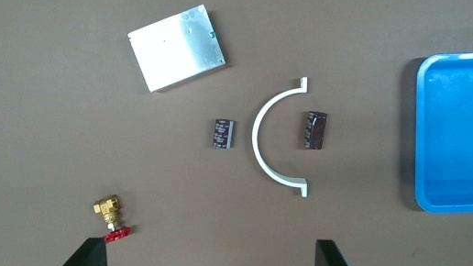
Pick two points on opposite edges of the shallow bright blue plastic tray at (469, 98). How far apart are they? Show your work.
Real span ≈ 26.1 cm
Opposite edges: (469, 53), (469, 211)
Span in pixels = 211 - 53 = 158 px
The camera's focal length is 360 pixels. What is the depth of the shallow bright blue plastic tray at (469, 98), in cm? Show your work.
Depth = focal length * real span / span in pixels = 360 * 26.1 / 158 = 59.5 cm
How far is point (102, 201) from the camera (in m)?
0.621
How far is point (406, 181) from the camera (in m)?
0.617
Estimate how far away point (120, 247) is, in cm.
64.0
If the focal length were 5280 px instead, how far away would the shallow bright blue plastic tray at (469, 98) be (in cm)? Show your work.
Depth = focal length * real span / span in pixels = 5280 * 26.1 / 158 = 872.2 cm
